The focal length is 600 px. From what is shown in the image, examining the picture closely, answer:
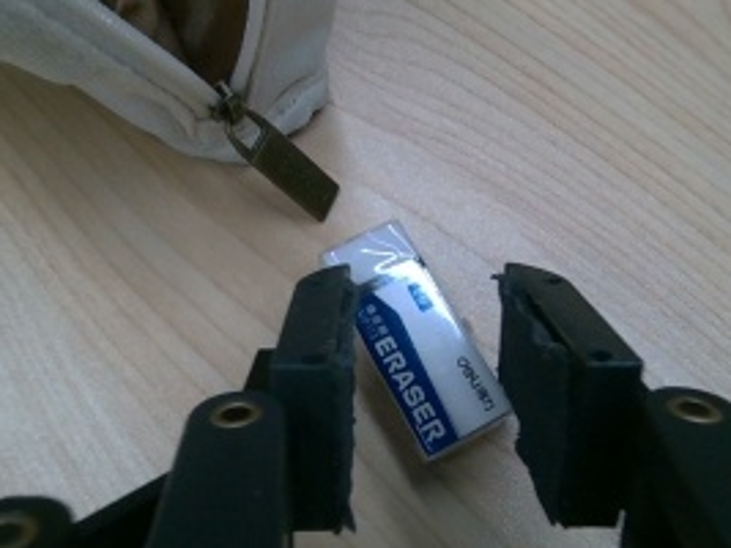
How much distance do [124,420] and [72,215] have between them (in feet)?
0.158

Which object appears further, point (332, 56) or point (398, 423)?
point (332, 56)

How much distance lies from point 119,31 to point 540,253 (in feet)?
0.304

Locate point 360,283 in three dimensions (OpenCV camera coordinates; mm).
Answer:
(-1, 2, 97)

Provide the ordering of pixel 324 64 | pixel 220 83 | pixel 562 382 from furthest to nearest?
pixel 324 64 → pixel 220 83 → pixel 562 382

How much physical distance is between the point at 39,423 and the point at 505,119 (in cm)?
12.2

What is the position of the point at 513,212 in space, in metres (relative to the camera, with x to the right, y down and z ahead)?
(0.034, -0.014, 0.135)

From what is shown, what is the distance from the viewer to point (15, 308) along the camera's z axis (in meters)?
0.124

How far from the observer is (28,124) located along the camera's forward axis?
0.141 meters

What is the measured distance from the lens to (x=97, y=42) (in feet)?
0.268

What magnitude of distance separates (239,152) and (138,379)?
5.0 cm

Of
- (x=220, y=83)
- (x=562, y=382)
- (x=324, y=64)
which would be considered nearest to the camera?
(x=562, y=382)

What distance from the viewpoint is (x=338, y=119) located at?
14.4cm

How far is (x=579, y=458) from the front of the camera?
0.074 metres

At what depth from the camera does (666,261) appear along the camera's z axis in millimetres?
131

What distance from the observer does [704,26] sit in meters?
0.158

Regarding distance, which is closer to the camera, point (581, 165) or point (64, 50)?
point (64, 50)

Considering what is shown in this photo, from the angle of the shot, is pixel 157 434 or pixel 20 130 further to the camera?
pixel 20 130

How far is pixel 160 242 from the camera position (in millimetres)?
130

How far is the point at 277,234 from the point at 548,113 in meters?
0.073

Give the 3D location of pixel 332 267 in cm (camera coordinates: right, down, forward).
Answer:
(-0.5, -0.1, 9.9)

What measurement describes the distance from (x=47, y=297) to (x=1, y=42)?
2.51 inches

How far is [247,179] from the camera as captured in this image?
0.136 meters
